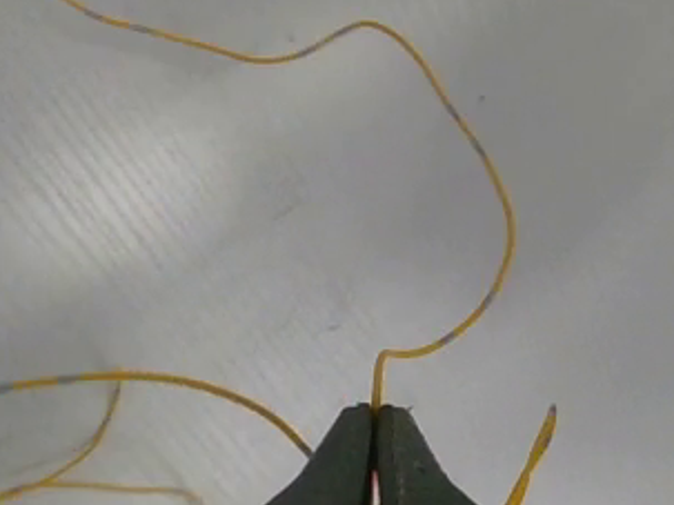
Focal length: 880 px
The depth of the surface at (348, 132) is 29.6 cm.
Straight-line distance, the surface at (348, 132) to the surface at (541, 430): 14.4 cm.
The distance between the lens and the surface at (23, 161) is 25.5 cm.
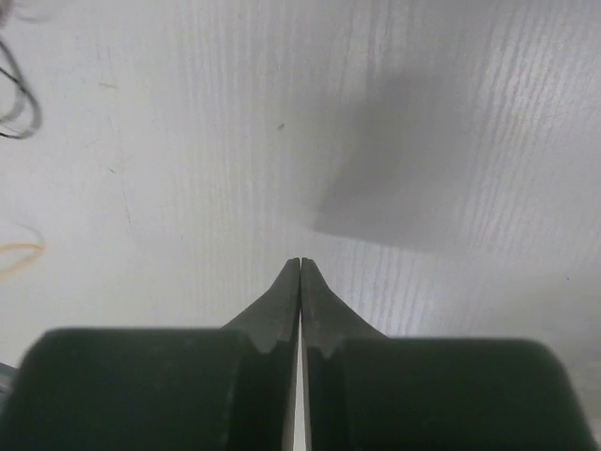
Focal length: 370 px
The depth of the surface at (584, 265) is 14.0 cm.
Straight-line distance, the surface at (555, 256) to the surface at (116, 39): 20.7 cm.
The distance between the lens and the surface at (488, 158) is 13.4 cm.
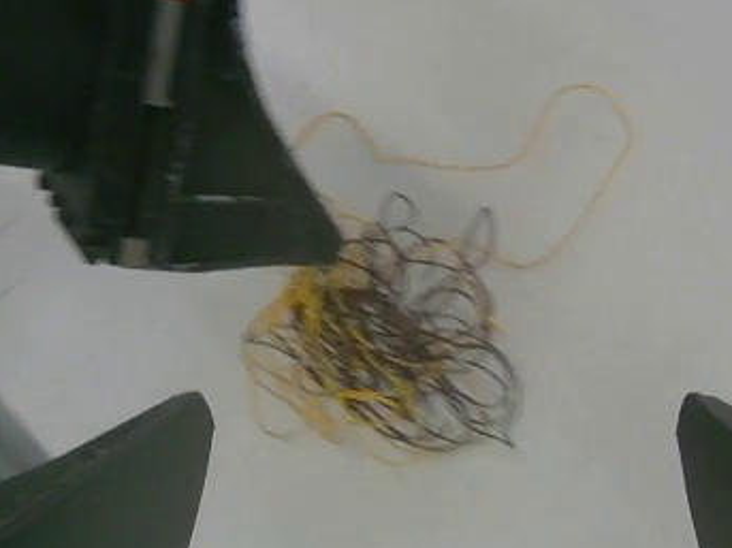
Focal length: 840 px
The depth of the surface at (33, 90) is 22.4 cm.
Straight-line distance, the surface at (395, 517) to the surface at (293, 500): 5.8 cm.
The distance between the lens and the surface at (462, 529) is 42.9 cm.
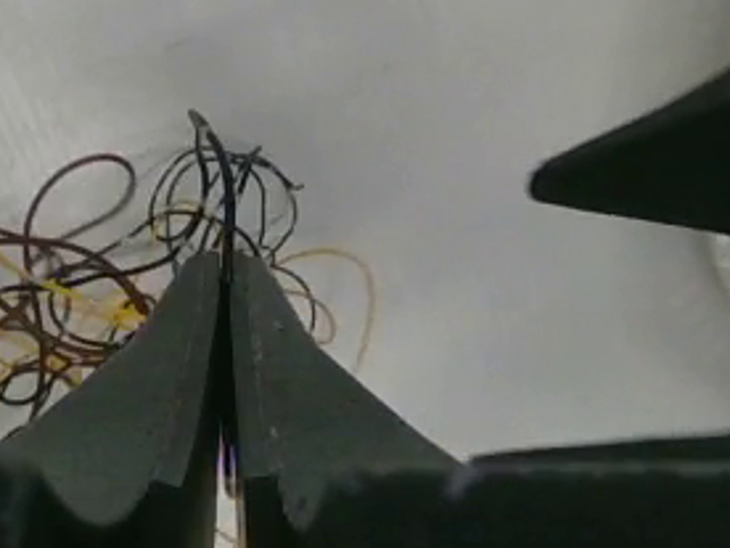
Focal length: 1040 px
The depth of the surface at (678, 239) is 49.4 cm.
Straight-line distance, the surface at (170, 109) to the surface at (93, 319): 8.2 cm.
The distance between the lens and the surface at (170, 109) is 37.6 cm.
